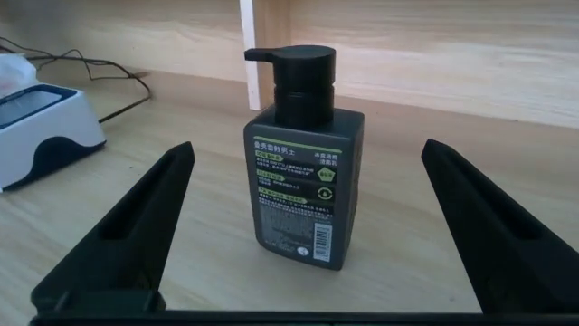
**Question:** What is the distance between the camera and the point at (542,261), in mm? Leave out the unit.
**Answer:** 68

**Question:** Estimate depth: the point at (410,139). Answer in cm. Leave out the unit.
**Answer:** 34.0

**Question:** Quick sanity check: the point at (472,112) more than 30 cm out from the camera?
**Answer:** yes

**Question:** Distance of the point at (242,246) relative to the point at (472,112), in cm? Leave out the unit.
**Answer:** 34.5

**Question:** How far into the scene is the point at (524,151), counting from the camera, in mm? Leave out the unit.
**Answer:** 307

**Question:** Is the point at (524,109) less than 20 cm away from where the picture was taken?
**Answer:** no

